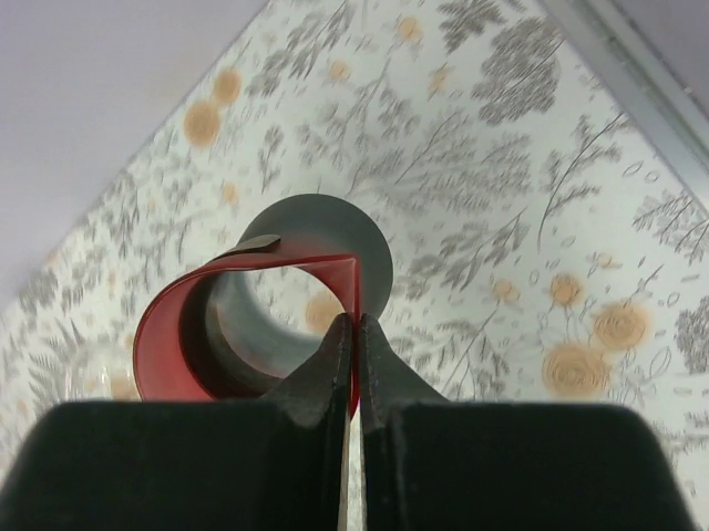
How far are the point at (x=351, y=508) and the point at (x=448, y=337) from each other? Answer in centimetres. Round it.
about 25 cm
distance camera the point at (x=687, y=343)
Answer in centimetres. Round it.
about 26 cm
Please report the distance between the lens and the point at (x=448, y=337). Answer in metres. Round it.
about 0.31 m
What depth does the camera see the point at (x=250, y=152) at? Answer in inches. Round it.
about 14 in
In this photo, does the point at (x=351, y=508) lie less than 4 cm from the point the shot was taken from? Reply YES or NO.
NO
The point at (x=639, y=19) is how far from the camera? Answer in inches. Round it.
about 10 in
